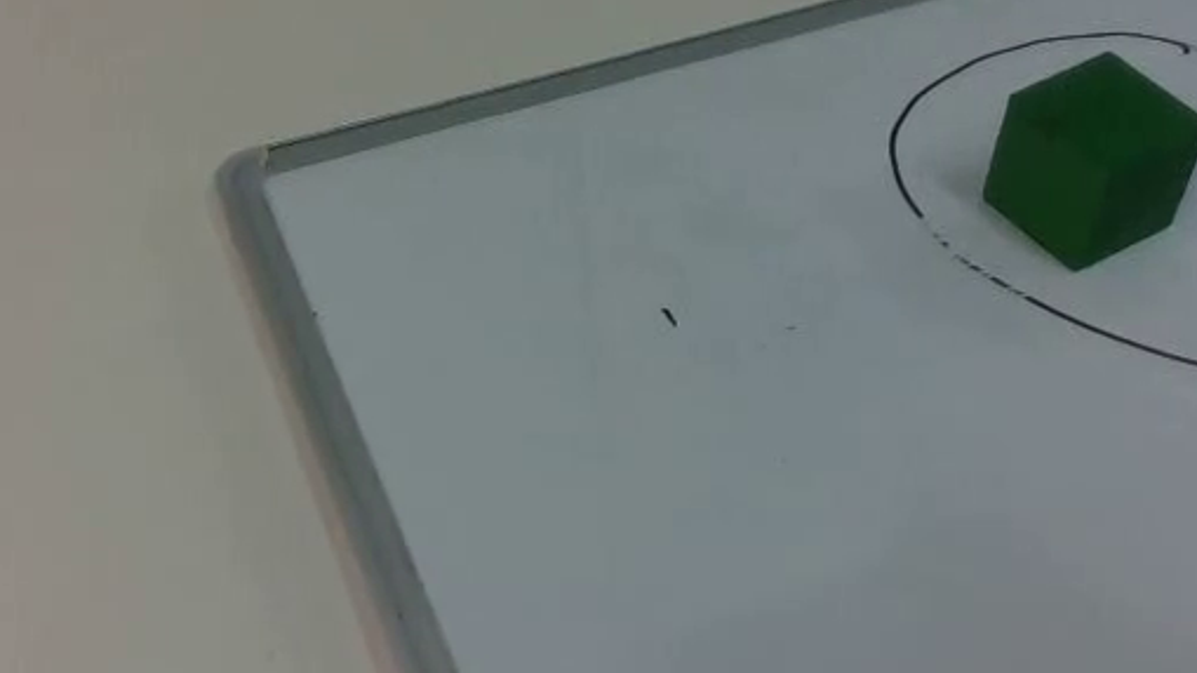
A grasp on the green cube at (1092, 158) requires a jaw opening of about 0.08 m.
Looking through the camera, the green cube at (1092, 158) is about 0.50 m away.
